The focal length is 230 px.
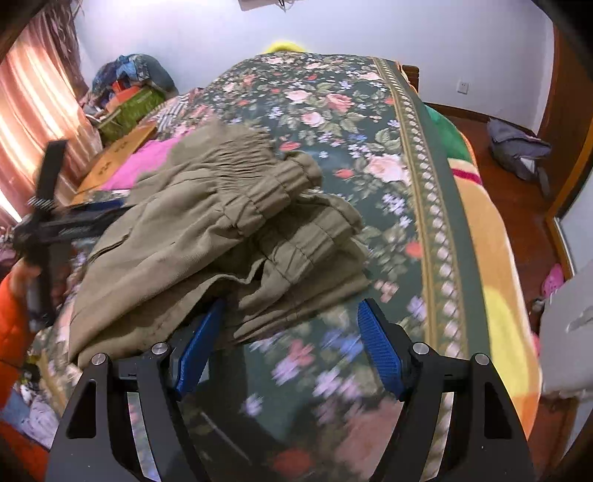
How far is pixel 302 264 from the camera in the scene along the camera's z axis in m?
0.12

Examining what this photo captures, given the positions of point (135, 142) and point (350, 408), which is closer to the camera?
point (350, 408)

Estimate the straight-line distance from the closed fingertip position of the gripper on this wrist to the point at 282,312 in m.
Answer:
0.006

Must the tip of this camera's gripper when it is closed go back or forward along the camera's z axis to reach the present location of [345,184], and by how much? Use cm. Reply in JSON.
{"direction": "forward", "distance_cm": 11.6}

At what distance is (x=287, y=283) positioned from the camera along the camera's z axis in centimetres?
12.2

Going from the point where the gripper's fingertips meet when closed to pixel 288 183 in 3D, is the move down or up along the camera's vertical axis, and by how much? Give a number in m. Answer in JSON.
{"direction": "up", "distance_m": 0.069}

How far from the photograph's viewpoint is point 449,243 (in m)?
0.18

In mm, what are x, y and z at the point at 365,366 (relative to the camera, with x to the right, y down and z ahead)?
(45, 72, 118)

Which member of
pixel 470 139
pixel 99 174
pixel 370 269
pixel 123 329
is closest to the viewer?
pixel 123 329

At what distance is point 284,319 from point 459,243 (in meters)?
0.18

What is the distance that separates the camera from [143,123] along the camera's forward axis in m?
0.86

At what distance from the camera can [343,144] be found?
0.923ft

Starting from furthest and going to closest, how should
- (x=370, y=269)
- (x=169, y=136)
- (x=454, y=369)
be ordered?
(x=169, y=136)
(x=370, y=269)
(x=454, y=369)

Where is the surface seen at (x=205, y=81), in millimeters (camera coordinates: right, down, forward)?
(-624, -1214, 1283)

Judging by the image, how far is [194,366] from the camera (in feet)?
0.23

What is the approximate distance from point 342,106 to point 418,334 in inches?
13.17

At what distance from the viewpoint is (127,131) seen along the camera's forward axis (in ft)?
3.89

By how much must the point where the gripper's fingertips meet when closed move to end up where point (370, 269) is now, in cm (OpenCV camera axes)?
(6.2, -1.8, 4.4)

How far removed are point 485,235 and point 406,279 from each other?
123 millimetres

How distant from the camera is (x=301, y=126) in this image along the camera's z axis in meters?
0.30

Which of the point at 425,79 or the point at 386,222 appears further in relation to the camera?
the point at 425,79

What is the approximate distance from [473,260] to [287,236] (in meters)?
0.18

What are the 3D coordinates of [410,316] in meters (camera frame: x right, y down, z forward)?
(0.089, 0.053, 0.148)

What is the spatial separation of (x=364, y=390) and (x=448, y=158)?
0.32m

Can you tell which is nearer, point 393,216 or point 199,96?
point 393,216

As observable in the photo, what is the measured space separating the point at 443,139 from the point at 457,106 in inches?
61.51

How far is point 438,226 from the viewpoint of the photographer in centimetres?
19.5
